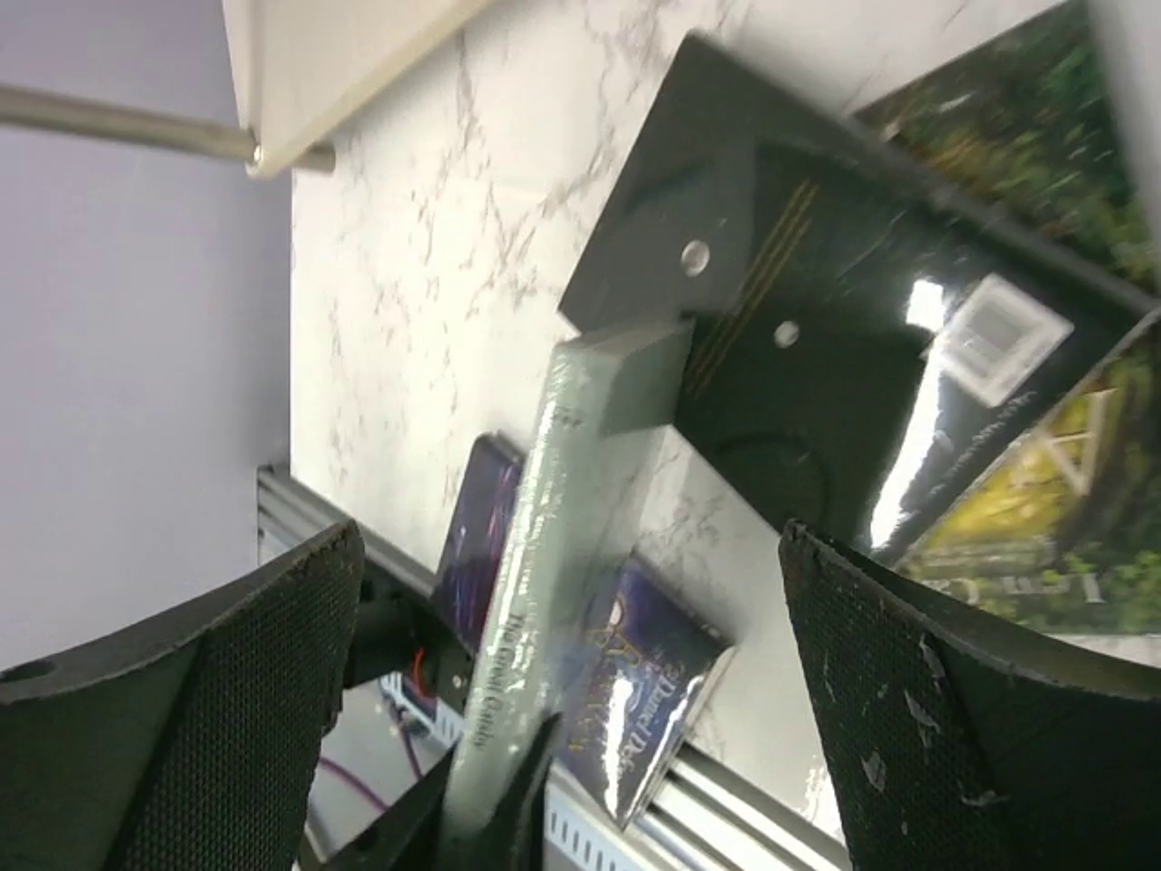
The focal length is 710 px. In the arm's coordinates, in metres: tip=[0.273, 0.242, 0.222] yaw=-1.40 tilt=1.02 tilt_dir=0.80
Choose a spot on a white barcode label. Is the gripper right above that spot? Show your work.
White barcode label: pixel (1002, 334)
Spot straight below the gripper: (888, 453)
Gap right in the picture ≈ 0.038 m
Gap up in the picture ≈ 0.045 m
Picture right, in the arm's axes = (cos(yaw), sin(yaw)) = (cos(-1.40), sin(-1.40)) = (0.170, -0.985)
Picture up, in the arm's axes = (-sin(yaw), cos(yaw)) = (0.985, 0.170)
Move = gap right · picture right + gap up · picture up = 0.038 · (0.170, -0.985) + 0.045 · (0.985, 0.170) = (0.051, -0.030) m
Goal = tip + move = (0.273, 0.242) + (0.051, -0.030) = (0.324, 0.212) m
Length of the move = √(0.051² + (-0.030)²) = 0.059 m
Lined up (within 0.02 m)? 0.059 ≥ 0.02, so no
